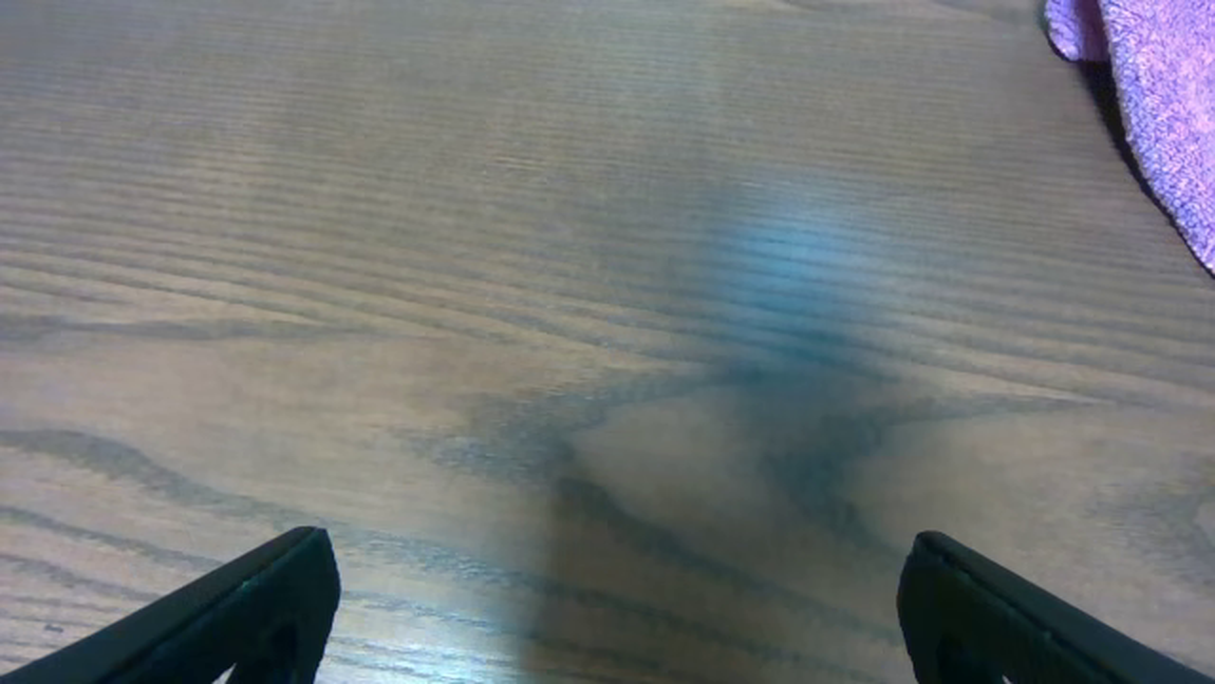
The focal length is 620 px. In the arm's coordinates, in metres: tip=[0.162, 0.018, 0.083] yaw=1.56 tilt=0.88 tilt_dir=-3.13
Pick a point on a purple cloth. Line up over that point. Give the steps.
Purple cloth: pixel (1149, 35)
Spot straight below the gripper: (615, 589)
Error right in the picture ≈ 0.215 m
Error up in the picture ≈ 0.209 m
Picture right, in the arm's axes = (cos(yaw), sin(yaw)) = (cos(1.56), sin(1.56)) = (0.011, 1.000)
Picture up, in the arm's axes = (-sin(yaw), cos(yaw)) = (-1.000, 0.011)
Move = error right · picture right + error up · picture up = 0.215 · (0.011, 1.000) + 0.209 · (-1.000, 0.011) = (-0.207, 0.217) m
Goal = tip + move = (0.162, 0.018) + (-0.207, 0.217) = (-0.045, 0.235) m
Distance to move = √((-0.207)² + 0.217²) = 0.300 m
Already lined up (within 0.02 m)? 0.300 ≥ 0.02, so no
